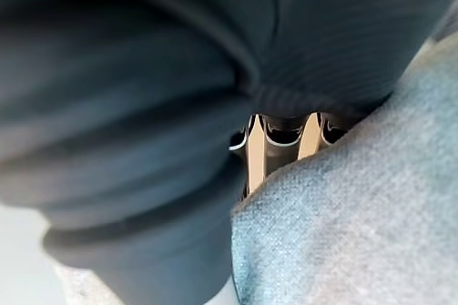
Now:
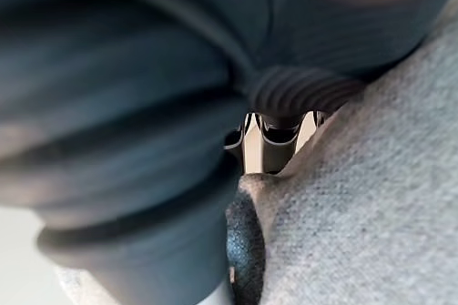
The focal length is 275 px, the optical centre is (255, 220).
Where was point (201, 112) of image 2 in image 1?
on the gripper
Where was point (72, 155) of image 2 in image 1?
on the gripper
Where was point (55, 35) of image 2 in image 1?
on the gripper
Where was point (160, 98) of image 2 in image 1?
on the gripper
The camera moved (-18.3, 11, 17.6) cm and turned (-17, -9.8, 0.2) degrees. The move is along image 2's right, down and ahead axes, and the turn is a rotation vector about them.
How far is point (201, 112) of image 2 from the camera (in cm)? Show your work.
Match in image 1: it moves with the camera, so can't triangulate
Estimated depth ≈ 5.0 cm
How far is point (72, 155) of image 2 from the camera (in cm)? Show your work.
Match in image 1: it moves with the camera, so can't triangulate
Estimated depth ≈ 4.3 cm
